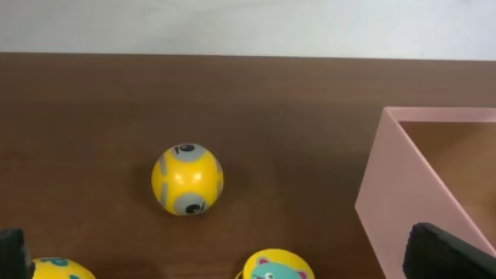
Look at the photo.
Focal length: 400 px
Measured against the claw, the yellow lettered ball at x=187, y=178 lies left.
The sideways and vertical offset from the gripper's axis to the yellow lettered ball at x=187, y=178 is 0.026 m to the left and 0.111 m down.
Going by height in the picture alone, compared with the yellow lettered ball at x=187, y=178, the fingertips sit lower.
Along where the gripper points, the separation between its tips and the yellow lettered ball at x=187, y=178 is 0.179 m.
